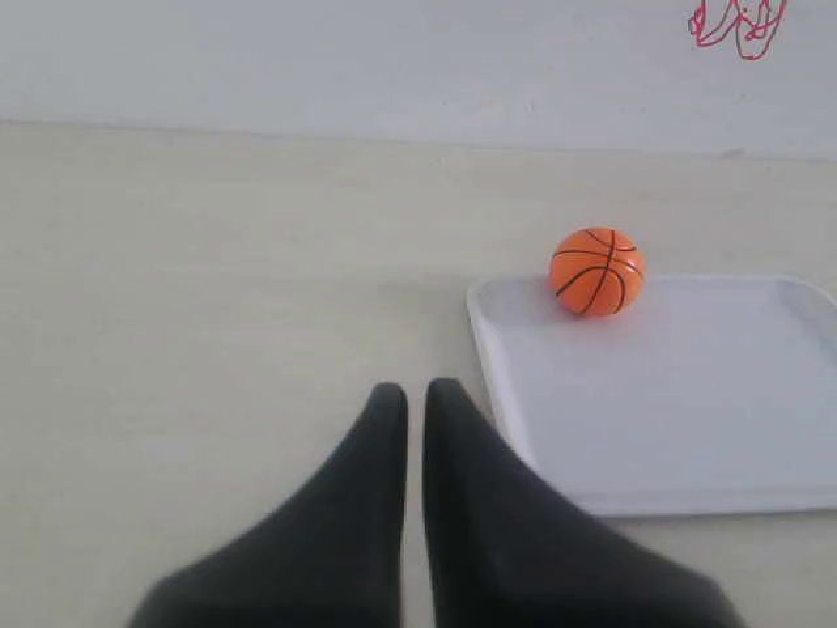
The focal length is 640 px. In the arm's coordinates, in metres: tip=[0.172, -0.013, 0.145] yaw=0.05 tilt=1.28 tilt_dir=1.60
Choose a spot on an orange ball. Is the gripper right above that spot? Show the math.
Orange ball: pixel (598, 271)
Where the gripper would land: below the picture
Gap right in the picture ≈ 0.124 m
Gap up in the picture ≈ 0.255 m
Picture right, in the arm's axes = (cos(yaw), sin(yaw)) = (cos(0.05), sin(0.05)) = (0.999, 0.050)
Picture up, in the arm's axes = (-sin(yaw), cos(yaw)) = (-0.050, 0.999)
Move = gap right × picture right + gap up × picture up = 0.124 × (0.999, 0.050) + 0.255 × (-0.050, 0.999) = (0.111, 0.261) m
Goal = tip + move = (0.172, -0.013) + (0.111, 0.261) = (0.283, 0.248) m
Distance to move = √(0.111² + 0.261²) = 0.284 m
Lined up (within 0.02 m)? 0.284 ≥ 0.02, so no
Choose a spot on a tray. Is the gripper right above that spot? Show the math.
Tray: pixel (706, 419)
Where the gripper would land: below the picture
Gap right in the picture ≈ 0.178 m
Gap up in the picture ≈ 0.173 m
Picture right, in the arm's axes = (cos(yaw), sin(yaw)) = (cos(0.05), sin(0.05)) = (0.999, 0.050)
Picture up, in the arm's axes = (-sin(yaw), cos(yaw)) = (-0.050, 0.999)
Move = gap right × picture right + gap up × picture up = 0.178 × (0.999, 0.050) + 0.173 × (-0.050, 0.999) = (0.169, 0.182) m
Goal = tip + move = (0.172, -0.013) + (0.169, 0.182) = (0.341, 0.169) m
Distance to move = √(0.169² + 0.182²) = 0.248 m
Lined up (within 0.02 m)? 0.248 ≥ 0.02, so no
